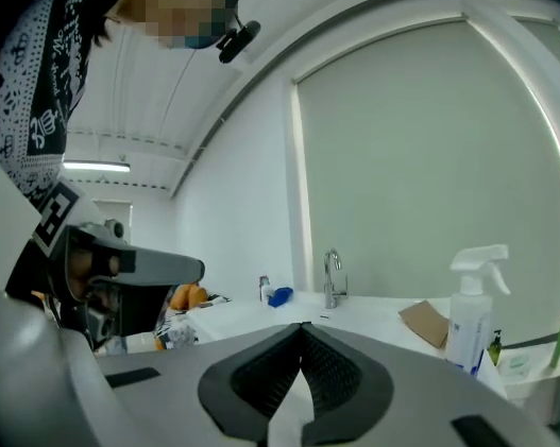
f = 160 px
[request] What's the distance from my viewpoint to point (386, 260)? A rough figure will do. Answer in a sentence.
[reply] I'd say 65 centimetres.
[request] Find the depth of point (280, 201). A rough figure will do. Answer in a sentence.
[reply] It's 98 centimetres away.
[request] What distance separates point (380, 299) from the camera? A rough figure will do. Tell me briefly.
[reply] Approximately 50 centimetres.
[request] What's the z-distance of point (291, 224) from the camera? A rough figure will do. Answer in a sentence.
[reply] The depth is 92 centimetres.
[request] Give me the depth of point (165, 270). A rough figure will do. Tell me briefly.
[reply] 13 centimetres.
